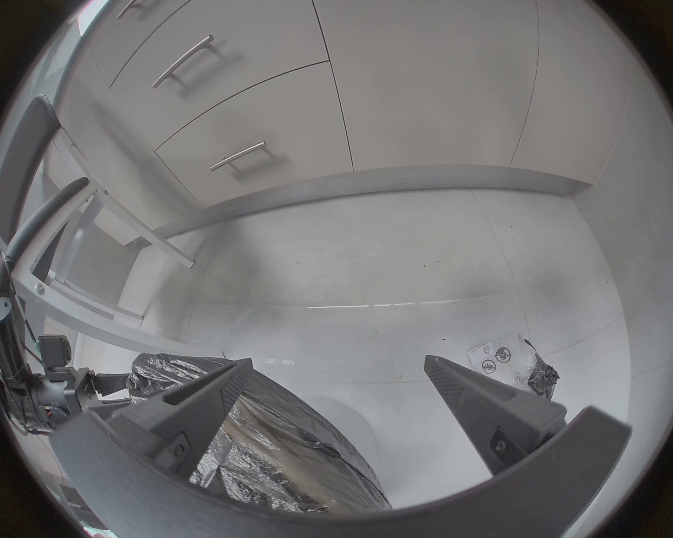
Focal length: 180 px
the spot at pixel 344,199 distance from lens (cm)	49.9
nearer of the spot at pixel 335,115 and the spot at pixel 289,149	spot at pixel 335,115
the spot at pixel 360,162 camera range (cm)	34.9
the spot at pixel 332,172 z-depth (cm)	37.6
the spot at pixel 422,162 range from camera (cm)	33.3
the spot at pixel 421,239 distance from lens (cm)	38.0
